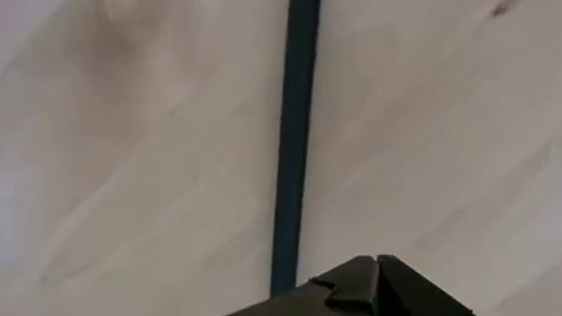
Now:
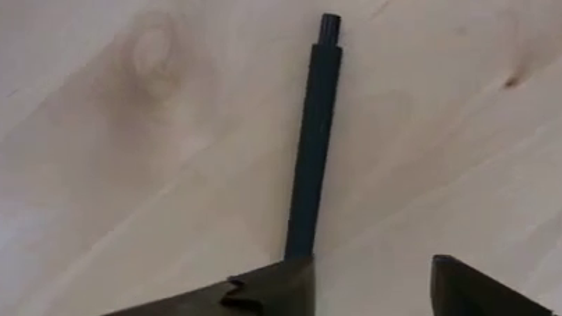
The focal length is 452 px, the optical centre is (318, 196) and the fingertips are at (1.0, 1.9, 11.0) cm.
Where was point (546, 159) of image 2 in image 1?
[534, 89]
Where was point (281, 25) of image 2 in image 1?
out of view
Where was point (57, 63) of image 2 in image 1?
[26, 13]
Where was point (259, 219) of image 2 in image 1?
[250, 163]
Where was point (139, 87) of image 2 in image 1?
[114, 34]
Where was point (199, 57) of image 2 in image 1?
out of view
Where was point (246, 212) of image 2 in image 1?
[237, 157]
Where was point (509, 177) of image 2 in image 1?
[498, 109]
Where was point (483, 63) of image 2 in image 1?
out of view
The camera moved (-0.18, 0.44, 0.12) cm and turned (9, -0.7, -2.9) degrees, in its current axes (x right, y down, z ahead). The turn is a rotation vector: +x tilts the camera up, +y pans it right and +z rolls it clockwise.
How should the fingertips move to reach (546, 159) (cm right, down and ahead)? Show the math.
Same point in image 1: (534, 89)
Lens distortion: small
Without the rotation = (534, 89) rotated by (-9, 0.7, 2.9) degrees = (539, 172)
Parallax in y = 172 − 159 = 13 px
Pixels from centre = 172 − 196 = -24 px
Depth = (focal length × move down − pixels from centre × move ahead) / parallax = (452 × 0.44 − (-24) × 0.12) / 13 = (198.88 − (-2.88)) / 13 = 201.76 / 13 = 15.5 cm
Right of the camera = (x − centre x) × depth / focal length = (546 − 318) × 15.5 / 452 = 7.8 cm
Down from the camera = (y − centre y) × depth / focal length = (159 − 196) × 15.5 / 452 = -1.3 cm
From the fingertips = (right, down, depth) − fingertips = (7.8, -1.3, 15.5) − (1.0, 1.9, 11.0) = (6.8, -3.2, 4.5) cm
Between the fingers? no
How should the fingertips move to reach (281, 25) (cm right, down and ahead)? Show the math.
Same point in image 1: out of view, so can't triangulate
Estimated depth ≈ 14.4 cm
Right of the camera = (x − centre x) × depth / focal length = (281 − 318) × 14.4 / 452 = -1.2 cm
Down from the camera = (y − centre y) × depth / focal length = (25 − 196) × 14.4 / 452 = -5.4 cm
From the fingertips = (right, down, depth) − fingertips = (-1.2, -5.4, 14.4) − (1.0, 1.9, 11.0) = (-2.2, -7.3, 3.4) cm
Between the fingers? no
